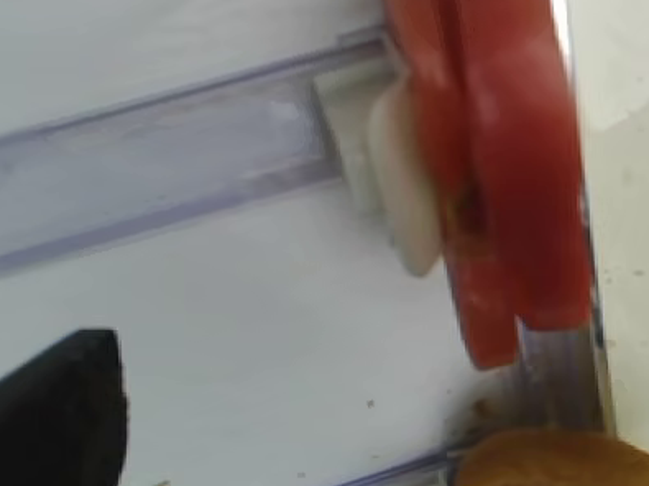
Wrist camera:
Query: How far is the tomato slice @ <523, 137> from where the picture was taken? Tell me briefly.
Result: About 131 mm.
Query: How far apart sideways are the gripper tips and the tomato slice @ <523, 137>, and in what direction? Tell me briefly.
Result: About 20 mm right, I think.
